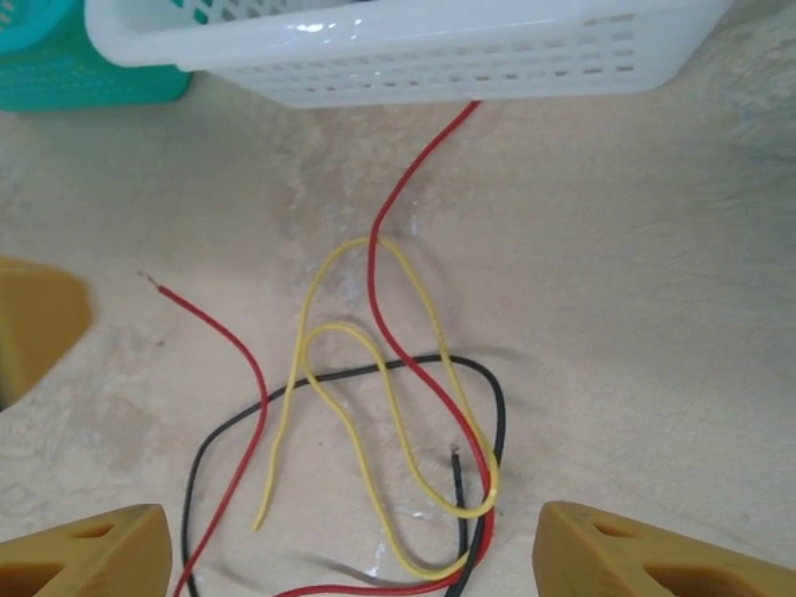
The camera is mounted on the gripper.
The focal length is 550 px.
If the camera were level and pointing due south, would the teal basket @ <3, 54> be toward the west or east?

East.

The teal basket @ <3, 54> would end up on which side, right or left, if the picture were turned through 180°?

Right.

